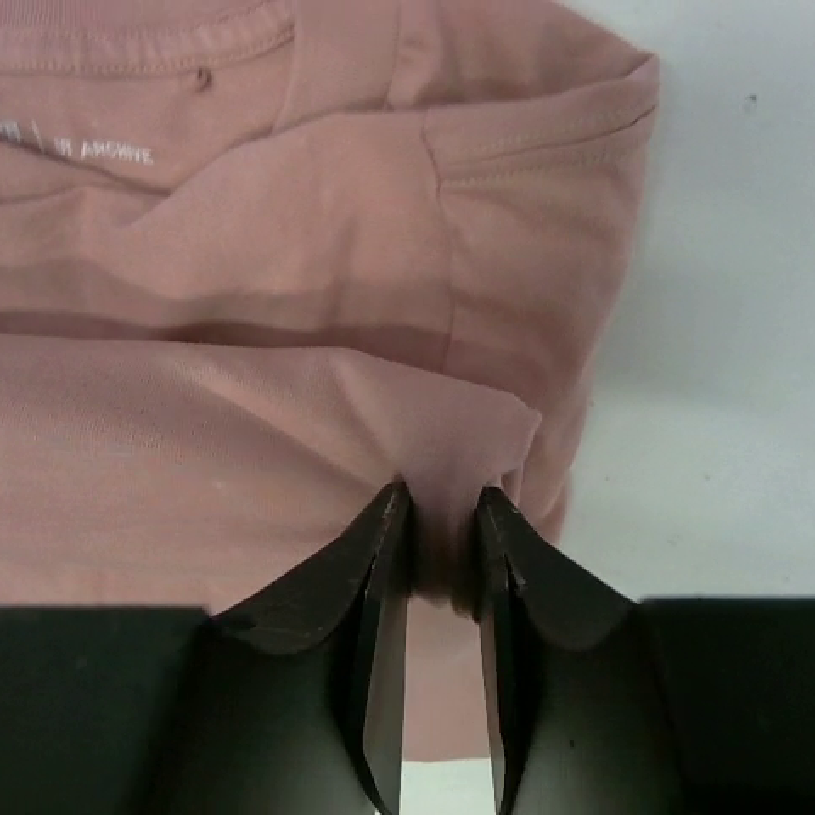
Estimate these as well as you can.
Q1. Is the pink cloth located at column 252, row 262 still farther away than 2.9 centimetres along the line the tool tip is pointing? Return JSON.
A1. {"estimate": true}

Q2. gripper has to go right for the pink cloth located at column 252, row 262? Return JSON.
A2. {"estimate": false}

